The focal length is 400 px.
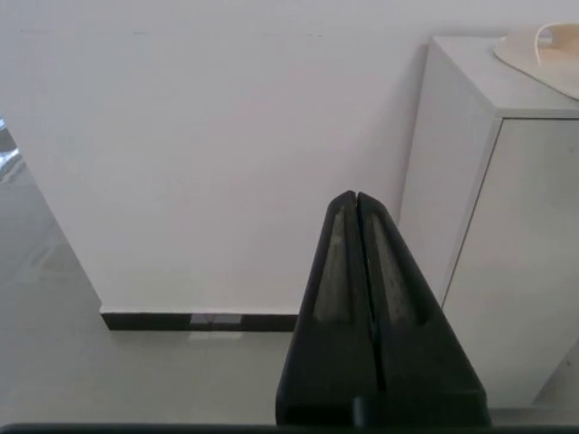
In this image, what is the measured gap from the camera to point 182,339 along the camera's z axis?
3.335ft

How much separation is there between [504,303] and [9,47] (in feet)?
2.68

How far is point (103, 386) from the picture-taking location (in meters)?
0.93

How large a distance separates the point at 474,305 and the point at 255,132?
17.57 inches

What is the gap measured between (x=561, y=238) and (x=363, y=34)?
15.52 inches

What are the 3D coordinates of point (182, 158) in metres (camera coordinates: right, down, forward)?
(-0.190, -0.105, 0.723)

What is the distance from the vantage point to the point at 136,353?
0.99 m

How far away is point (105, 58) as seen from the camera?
62.4 cm

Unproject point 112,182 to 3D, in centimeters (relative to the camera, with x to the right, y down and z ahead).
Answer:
(-33.0, -6.4, 76.4)

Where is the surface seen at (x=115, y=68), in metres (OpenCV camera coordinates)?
(-0.270, -0.232, 0.633)

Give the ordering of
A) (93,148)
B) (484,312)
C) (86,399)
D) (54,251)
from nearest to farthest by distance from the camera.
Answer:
1. (484,312)
2. (93,148)
3. (86,399)
4. (54,251)

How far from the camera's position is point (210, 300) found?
37.89 inches

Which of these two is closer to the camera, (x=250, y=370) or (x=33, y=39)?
(x=33, y=39)

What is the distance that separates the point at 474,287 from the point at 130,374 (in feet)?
2.69

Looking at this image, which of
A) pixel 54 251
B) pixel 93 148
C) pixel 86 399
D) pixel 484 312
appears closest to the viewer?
pixel 484 312

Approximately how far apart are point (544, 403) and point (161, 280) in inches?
33.84

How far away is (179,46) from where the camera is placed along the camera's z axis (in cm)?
60.6

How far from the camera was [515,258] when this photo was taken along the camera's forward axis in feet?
1.48

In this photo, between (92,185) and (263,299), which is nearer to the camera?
(92,185)

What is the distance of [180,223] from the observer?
32.17 inches

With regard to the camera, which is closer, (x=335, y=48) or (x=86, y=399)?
(x=335, y=48)

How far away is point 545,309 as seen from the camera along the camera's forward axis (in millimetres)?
519

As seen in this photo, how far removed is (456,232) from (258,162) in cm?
39.2
